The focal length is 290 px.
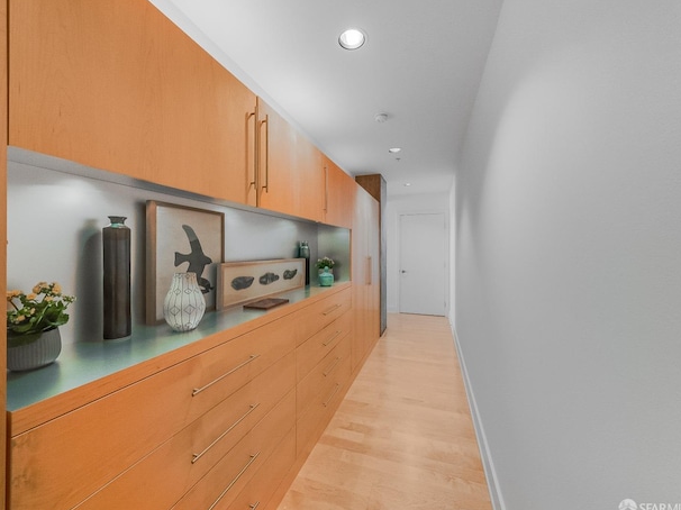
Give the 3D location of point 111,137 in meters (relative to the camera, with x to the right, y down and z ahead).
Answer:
(-0.64, -0.33, 0.78)

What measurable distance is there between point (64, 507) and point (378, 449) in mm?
1777

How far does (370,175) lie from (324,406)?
11.0 ft

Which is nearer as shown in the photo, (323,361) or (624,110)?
(624,110)

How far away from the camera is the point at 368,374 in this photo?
316cm

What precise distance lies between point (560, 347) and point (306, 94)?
7.24 ft

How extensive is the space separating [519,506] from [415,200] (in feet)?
17.9

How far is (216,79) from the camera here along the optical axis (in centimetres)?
115

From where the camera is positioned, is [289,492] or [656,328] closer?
[656,328]

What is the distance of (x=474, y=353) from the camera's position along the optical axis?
2413 mm

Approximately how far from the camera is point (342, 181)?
2674mm

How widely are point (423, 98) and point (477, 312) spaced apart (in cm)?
175

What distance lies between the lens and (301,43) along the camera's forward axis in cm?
160

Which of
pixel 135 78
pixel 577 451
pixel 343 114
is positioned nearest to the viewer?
pixel 577 451

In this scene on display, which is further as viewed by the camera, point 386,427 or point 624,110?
point 386,427

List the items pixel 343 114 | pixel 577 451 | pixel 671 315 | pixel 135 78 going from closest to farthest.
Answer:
pixel 671 315, pixel 577 451, pixel 135 78, pixel 343 114

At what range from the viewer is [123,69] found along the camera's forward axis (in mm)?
802

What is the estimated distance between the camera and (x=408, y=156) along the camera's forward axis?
3.65 metres

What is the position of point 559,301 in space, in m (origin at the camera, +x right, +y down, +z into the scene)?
(0.61, 0.13, 0.81)

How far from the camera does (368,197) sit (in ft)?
12.0

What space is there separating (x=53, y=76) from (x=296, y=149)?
1237 mm

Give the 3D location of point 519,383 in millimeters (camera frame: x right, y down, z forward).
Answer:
(713, 511, 1163)

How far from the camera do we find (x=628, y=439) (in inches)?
20.9
